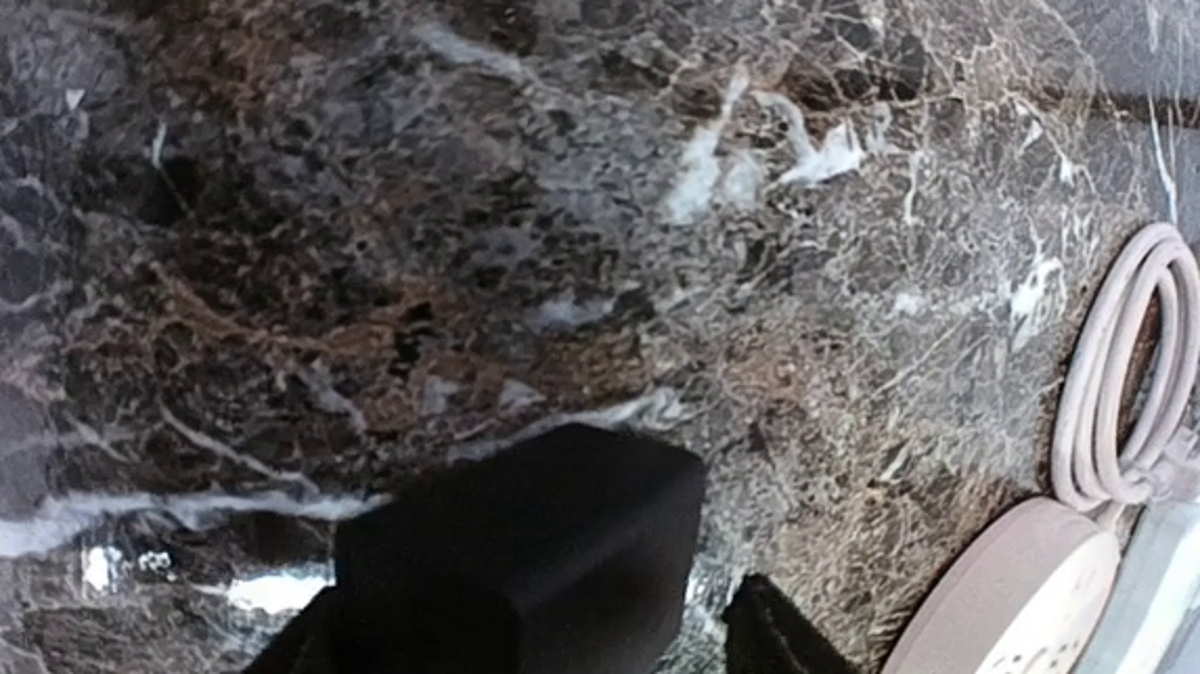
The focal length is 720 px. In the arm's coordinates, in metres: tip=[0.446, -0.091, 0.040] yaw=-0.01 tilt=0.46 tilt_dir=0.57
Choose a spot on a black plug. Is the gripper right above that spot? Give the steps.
Black plug: pixel (528, 551)
Where the gripper would land: (546, 617)
Offset right in the image ≈ -0.007 m
Offset up in the image ≈ 0.022 m
Image right, in the arm's axes = (cos(yaw), sin(yaw)) = (cos(-0.01), sin(-0.01)) = (1.000, -0.010)
Image up, in the arm's axes = (-sin(yaw), cos(yaw)) = (0.010, 1.000)
Move = offset right × image right + offset up × image up = -0.007 × (1.000, -0.010) + 0.022 × (0.010, 1.000) = (-0.007, 0.022) m
New position = tip + move = (0.446, -0.091) + (-0.007, 0.022) = (0.439, -0.069) m
Distance to move = √((-0.007)² + 0.022²) = 0.023 m
Lined up (within 0.02 m)? 0.023 ≥ 0.02, so no
